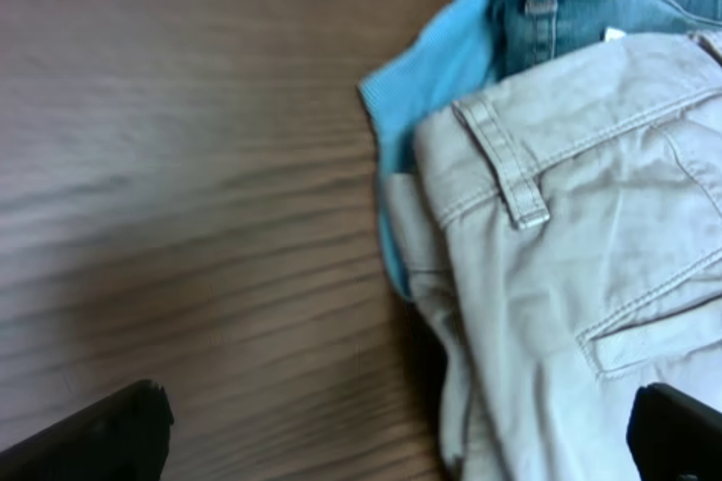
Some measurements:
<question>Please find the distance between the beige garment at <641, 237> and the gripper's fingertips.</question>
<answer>Distance is 118 mm.</answer>
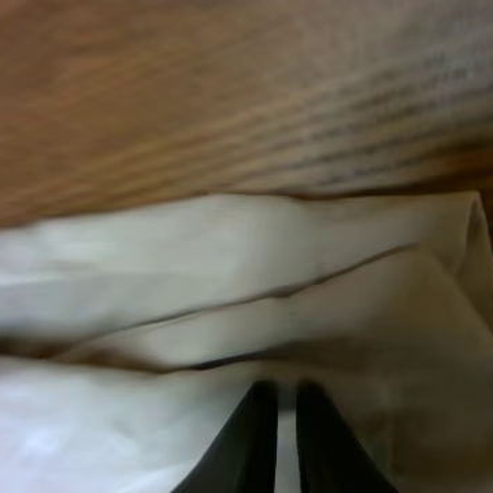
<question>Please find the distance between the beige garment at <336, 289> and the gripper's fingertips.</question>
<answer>Distance is 28 mm.</answer>
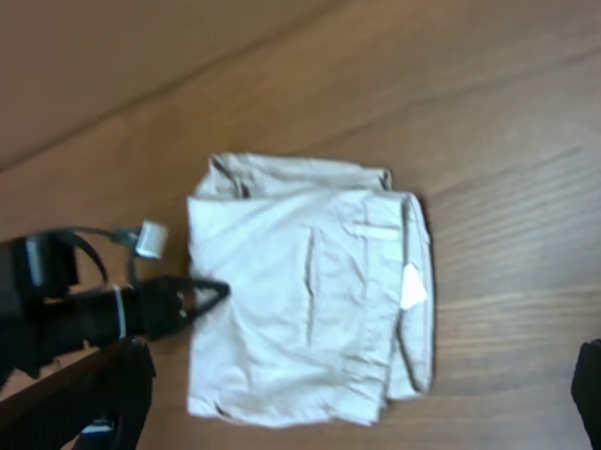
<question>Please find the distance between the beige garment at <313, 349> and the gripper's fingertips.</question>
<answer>Distance is 423 mm.</answer>
